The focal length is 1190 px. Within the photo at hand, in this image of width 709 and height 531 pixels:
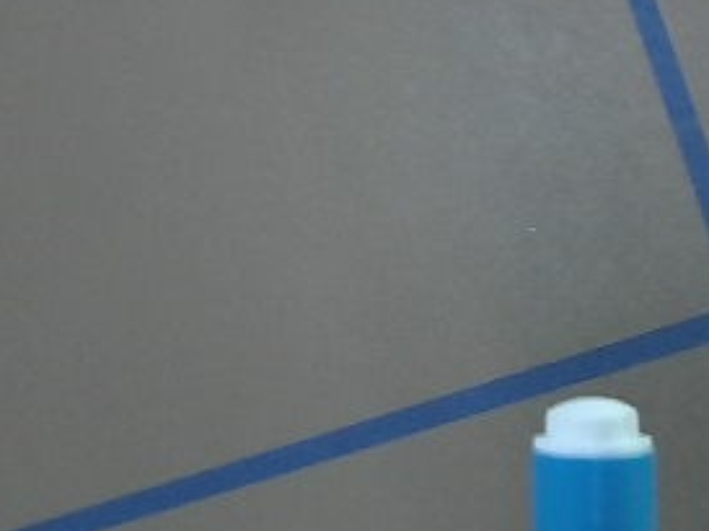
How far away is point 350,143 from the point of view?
528 mm

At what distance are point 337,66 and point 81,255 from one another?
0.144m

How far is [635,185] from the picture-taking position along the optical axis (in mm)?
462

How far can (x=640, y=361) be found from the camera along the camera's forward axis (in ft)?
1.407

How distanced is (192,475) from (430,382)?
0.332 ft

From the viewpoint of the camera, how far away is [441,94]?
0.522m

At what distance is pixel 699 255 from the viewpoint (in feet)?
1.435

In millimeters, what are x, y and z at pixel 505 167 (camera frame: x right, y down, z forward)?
(63, -41, 491)

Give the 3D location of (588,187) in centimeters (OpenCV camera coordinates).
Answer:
(9.4, -3.1, 47.0)

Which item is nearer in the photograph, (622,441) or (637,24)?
(622,441)

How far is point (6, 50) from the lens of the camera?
64.3 centimetres

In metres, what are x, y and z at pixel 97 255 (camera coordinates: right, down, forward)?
(-0.115, -0.005, 0.555)

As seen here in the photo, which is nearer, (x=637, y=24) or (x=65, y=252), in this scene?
(x=637, y=24)

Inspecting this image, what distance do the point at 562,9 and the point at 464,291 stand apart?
0.458 feet

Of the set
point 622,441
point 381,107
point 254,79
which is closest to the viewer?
point 622,441

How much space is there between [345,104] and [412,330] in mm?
122

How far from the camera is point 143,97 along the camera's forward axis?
0.591 metres

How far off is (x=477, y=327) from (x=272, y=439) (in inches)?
3.56

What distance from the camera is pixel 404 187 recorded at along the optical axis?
506mm

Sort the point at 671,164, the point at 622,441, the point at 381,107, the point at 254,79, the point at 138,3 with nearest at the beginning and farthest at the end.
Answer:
the point at 622,441 → the point at 671,164 → the point at 381,107 → the point at 254,79 → the point at 138,3

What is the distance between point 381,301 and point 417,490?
0.266ft

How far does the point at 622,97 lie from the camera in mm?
483

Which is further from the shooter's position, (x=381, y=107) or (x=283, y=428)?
(x=381, y=107)
